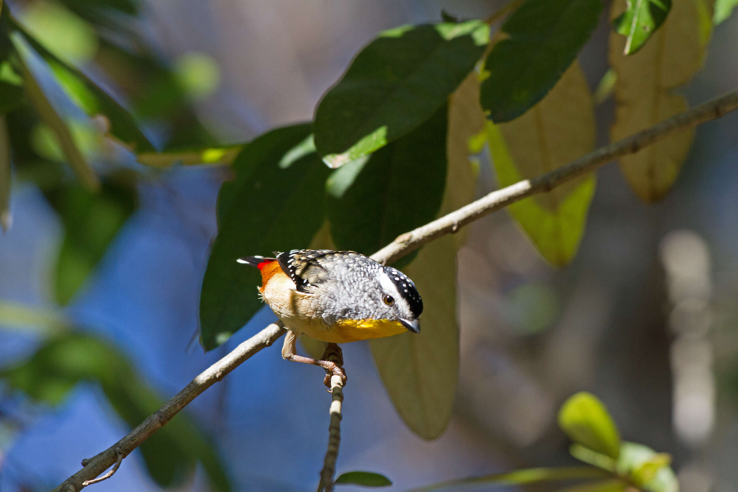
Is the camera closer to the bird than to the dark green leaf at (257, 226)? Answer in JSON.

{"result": true}

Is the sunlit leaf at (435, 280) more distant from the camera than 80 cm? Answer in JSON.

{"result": false}

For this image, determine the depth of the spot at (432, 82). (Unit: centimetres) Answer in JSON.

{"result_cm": 34.5}

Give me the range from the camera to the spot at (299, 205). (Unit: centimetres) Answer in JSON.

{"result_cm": 38.1}

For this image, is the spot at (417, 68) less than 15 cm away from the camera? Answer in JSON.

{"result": false}

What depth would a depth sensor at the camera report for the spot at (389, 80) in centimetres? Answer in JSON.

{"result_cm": 35.1}

